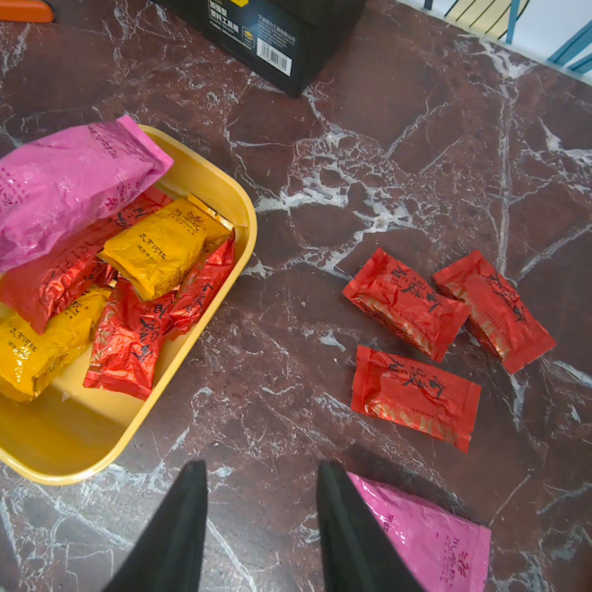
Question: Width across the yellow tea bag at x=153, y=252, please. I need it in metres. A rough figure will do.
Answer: The span of the yellow tea bag at x=153, y=252 from edge to edge is 0.05 m.

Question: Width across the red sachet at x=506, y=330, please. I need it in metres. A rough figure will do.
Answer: The span of the red sachet at x=506, y=330 from edge to edge is 0.06 m.

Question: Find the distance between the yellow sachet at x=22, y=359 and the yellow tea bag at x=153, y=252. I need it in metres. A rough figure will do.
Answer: Measured in 3D, the distance from the yellow sachet at x=22, y=359 to the yellow tea bag at x=153, y=252 is 0.12 m.

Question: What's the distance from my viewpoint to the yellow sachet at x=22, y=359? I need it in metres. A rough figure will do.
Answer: The yellow sachet at x=22, y=359 has a depth from the camera of 0.26 m.

